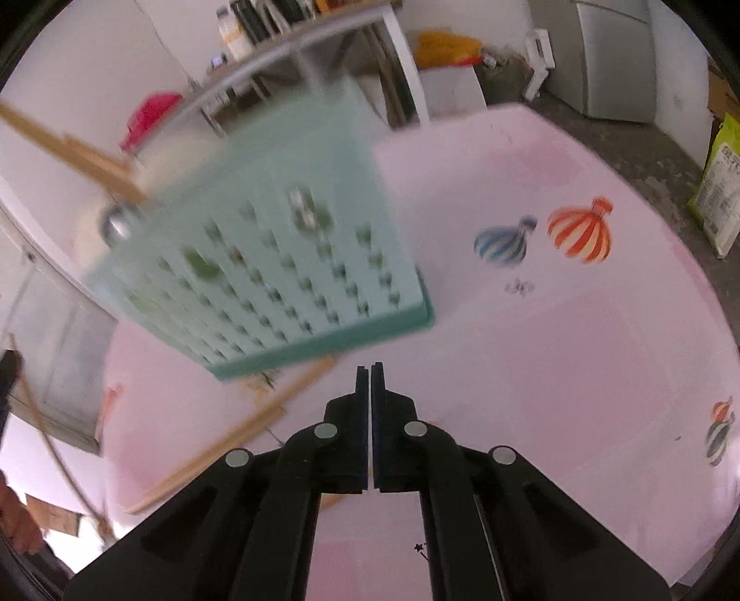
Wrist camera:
Input: How far away does the pink checked worktop at column 555, row 370 sit from the point where this was shot, in millimetres? Tell me briefly.
Output: Depth: 129 mm.
Input: Is the mint star-holed plastic caddy at column 278, row 259 more distant from the camera than 60 mm? Return a boolean.
Output: True
Input: So how far away from us is the spot at pixel column 471, row 220 in this picture, in millimetres? Tell me briefly.
Output: Looks like 211 mm.
